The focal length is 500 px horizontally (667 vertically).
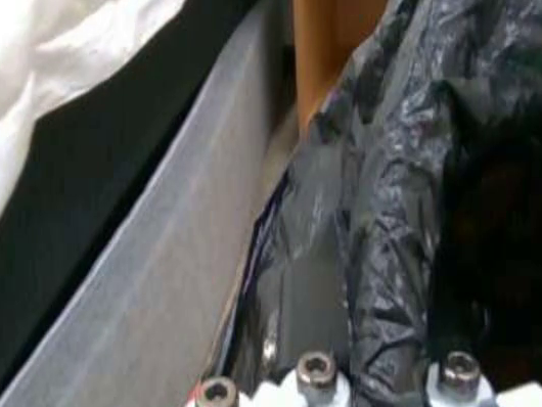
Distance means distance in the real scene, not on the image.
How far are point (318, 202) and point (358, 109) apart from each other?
2.6 centimetres

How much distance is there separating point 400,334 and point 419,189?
0.03 m

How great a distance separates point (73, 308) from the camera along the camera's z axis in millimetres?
443

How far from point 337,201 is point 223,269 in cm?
55.7

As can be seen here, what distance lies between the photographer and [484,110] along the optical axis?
0.420 ft

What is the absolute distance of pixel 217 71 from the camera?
749mm

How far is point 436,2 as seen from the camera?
129mm

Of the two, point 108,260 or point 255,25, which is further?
point 255,25

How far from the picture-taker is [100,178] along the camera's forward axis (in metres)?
0.48

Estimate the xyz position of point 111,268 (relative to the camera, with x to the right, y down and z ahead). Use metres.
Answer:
(-0.147, 0.046, 0.478)

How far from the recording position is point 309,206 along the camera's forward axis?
146 millimetres

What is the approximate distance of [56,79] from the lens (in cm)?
33.4

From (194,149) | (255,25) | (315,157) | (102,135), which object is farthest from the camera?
(255,25)

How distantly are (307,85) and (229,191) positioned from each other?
0.24m

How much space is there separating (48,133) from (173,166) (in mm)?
194

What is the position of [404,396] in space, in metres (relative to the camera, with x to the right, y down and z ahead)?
(0.027, 0.029, 0.097)

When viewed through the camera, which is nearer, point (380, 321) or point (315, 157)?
point (380, 321)

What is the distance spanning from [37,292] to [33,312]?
0.01 m

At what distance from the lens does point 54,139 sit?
0.42m

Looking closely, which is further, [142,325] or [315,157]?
[142,325]

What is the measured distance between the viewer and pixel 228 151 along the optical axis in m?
0.69

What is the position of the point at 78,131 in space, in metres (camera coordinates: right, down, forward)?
(-0.164, -0.045, 0.447)

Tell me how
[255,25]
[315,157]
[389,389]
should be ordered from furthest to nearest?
1. [255,25]
2. [315,157]
3. [389,389]
